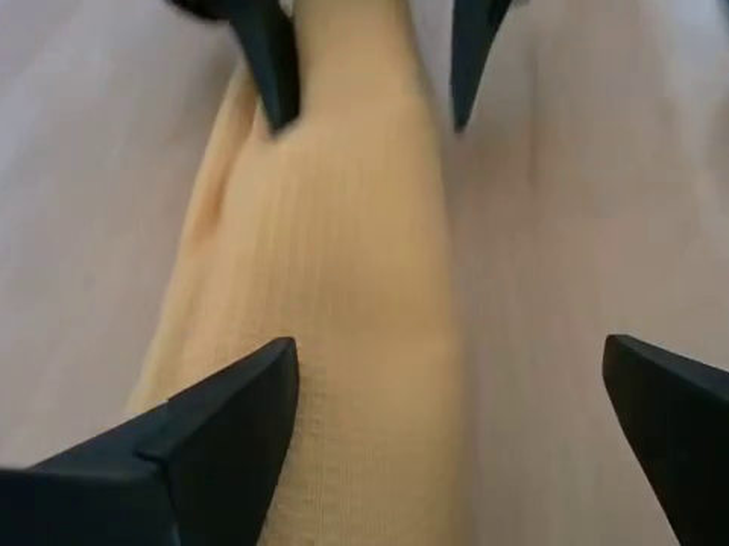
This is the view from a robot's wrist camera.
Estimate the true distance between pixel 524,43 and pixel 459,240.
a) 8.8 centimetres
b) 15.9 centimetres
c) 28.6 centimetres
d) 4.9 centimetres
b)
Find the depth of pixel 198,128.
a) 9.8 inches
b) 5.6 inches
a)
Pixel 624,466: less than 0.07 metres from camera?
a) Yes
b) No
b)
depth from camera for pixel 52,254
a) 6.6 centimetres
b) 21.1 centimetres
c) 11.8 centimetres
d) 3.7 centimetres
b)
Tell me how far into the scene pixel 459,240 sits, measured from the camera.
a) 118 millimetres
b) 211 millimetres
b)
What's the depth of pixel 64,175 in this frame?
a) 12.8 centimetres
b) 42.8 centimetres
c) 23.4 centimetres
c)
